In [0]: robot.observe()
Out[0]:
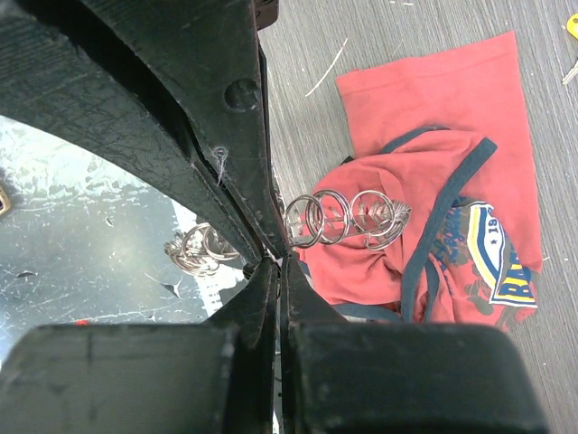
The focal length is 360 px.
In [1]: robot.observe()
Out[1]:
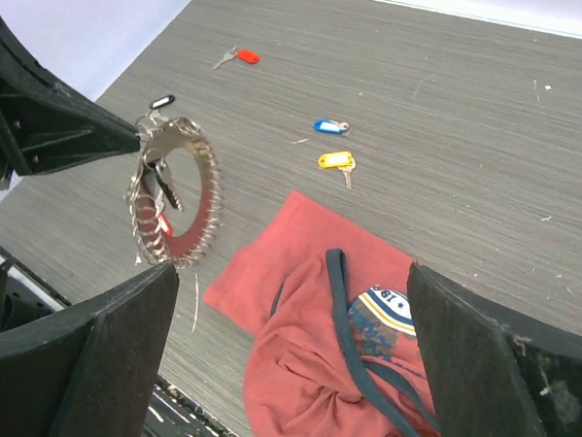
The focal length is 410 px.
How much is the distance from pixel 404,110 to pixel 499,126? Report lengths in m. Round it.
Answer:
Close to 0.13m.
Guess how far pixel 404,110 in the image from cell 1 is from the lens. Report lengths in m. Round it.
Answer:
About 0.59m.
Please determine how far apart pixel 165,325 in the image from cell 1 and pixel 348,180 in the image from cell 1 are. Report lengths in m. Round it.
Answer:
Roughly 0.45m in a straight line.
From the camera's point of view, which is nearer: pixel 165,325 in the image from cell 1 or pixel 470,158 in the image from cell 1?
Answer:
The nearer one is pixel 165,325 in the image from cell 1.
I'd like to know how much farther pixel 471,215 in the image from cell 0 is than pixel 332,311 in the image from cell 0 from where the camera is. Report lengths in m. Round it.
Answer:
Around 0.27m deeper.
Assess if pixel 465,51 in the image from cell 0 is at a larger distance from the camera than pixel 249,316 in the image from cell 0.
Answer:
Yes
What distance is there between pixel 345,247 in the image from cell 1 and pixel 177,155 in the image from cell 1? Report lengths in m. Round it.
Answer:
Straight line: 0.32m.
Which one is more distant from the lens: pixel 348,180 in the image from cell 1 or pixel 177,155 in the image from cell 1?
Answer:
Pixel 177,155 in the image from cell 1 is more distant.
